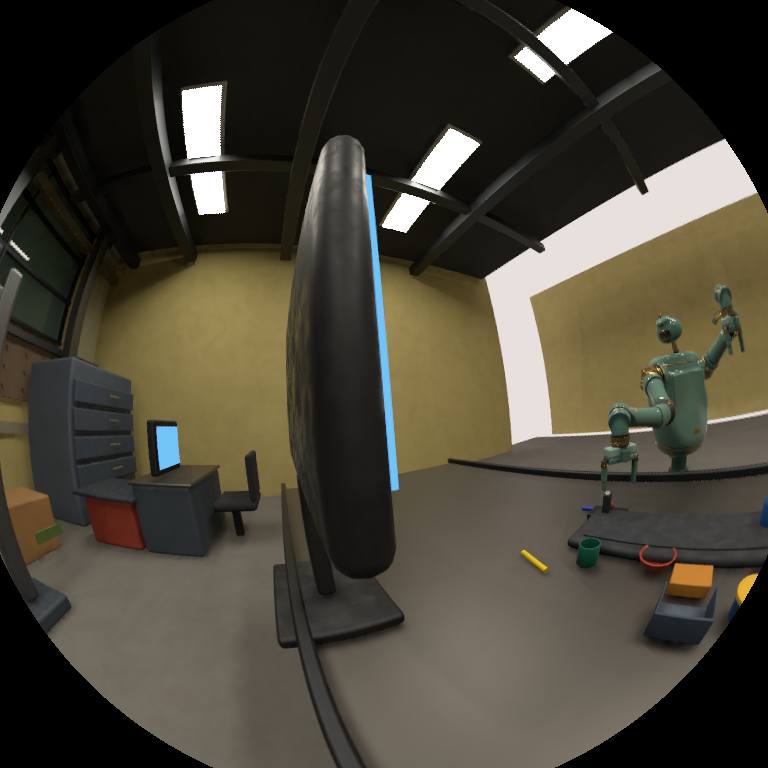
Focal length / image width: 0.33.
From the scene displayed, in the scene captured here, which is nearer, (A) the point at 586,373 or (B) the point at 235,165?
(B) the point at 235,165

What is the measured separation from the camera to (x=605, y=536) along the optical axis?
0.375 meters

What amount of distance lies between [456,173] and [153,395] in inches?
256.71

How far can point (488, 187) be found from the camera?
10.004ft

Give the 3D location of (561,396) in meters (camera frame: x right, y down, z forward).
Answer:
(6.128, 0.432, 7.257)

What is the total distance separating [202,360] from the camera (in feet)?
12.183

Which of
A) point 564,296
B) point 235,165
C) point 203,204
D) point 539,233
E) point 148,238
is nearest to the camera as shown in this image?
point 235,165

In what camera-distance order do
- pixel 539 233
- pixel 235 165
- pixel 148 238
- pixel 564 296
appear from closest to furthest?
pixel 235 165
pixel 148 238
pixel 539 233
pixel 564 296

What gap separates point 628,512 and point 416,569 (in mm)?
645

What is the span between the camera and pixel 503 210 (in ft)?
12.712

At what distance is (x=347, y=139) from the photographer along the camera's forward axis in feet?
0.598

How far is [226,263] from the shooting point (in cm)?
407.1

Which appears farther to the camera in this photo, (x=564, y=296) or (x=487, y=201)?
(x=564, y=296)

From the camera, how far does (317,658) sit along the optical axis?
0.683 ft

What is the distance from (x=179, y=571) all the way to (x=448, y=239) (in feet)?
20.333

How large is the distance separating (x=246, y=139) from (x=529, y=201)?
16.466 ft

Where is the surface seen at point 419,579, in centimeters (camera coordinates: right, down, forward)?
(8.5, 47.0, 47.9)

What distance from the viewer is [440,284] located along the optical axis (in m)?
6.085

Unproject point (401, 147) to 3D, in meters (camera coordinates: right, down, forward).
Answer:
(0.259, -3.495, 2.580)

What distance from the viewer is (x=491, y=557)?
519mm

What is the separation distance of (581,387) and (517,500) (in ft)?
26.767

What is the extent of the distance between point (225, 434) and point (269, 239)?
3.971 meters

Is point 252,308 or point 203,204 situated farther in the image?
point 252,308
